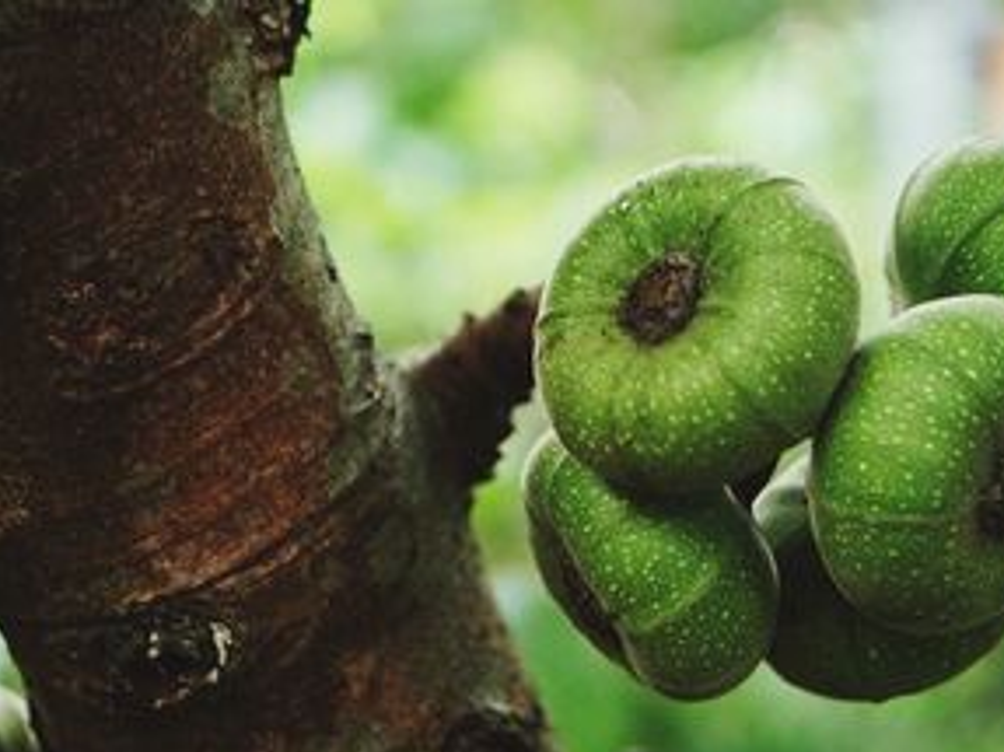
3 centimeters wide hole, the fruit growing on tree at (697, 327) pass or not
Nope
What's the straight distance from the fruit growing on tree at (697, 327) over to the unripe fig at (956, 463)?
Roughly 3.5 centimeters
